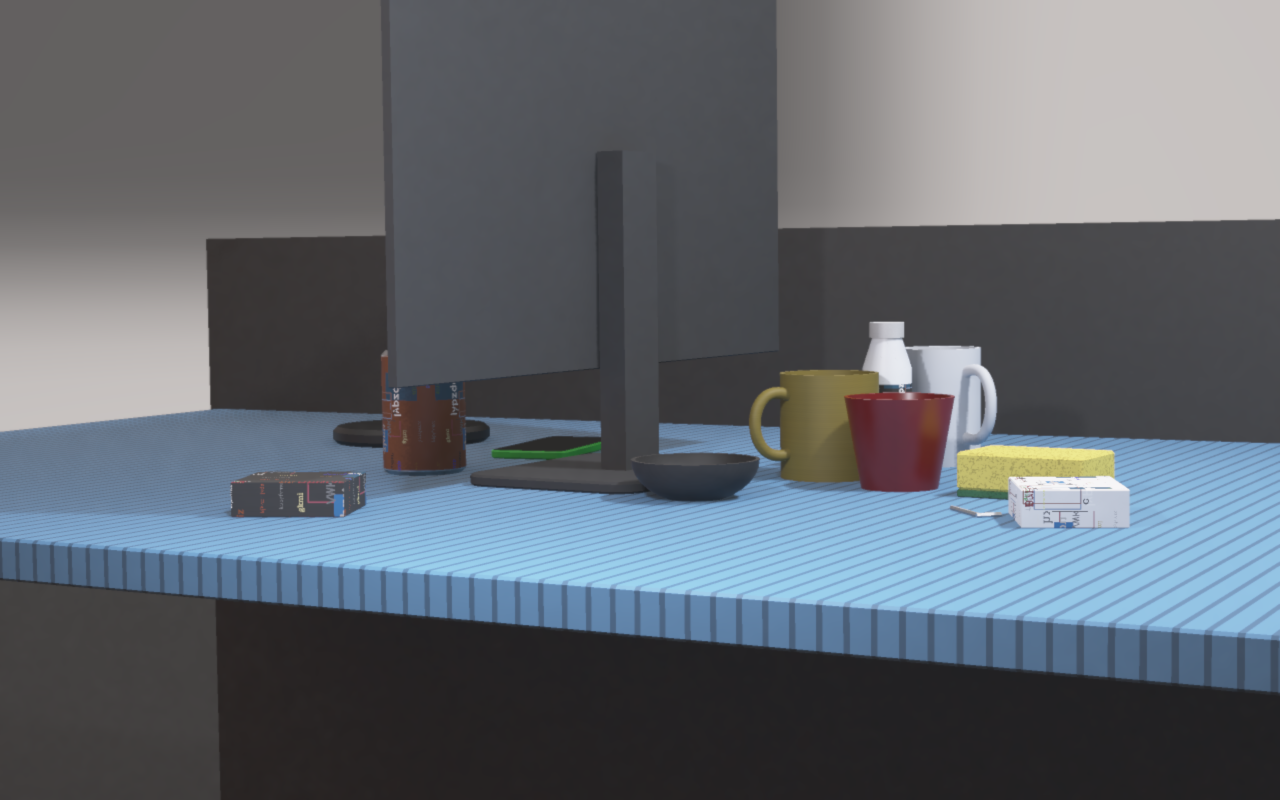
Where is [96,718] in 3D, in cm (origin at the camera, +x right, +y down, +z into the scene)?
(-100.4, 58.9, 384.4)

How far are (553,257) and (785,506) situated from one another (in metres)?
0.30

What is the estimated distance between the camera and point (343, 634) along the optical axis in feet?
8.61

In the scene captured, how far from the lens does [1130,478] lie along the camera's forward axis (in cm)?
174.9

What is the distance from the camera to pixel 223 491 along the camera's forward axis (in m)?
1.73

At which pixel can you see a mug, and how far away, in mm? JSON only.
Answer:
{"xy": [813, 423], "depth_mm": 1745}

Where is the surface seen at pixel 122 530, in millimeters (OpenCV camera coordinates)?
(-370, 93, 1487)

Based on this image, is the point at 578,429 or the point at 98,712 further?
the point at 98,712

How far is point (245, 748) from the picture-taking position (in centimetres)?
271.3

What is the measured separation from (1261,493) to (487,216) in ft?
2.11

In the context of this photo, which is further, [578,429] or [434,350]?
[578,429]

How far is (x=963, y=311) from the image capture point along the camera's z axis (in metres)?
2.20

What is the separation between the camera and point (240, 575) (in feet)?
4.43

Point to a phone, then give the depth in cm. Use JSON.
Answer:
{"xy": [549, 448], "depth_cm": 199.5}

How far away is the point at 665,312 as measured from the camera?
1864 mm

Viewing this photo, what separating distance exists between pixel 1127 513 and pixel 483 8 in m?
0.62

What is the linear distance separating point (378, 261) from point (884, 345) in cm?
93.2

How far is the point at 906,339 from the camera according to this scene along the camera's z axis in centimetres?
222.9

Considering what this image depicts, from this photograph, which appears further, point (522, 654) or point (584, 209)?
point (522, 654)
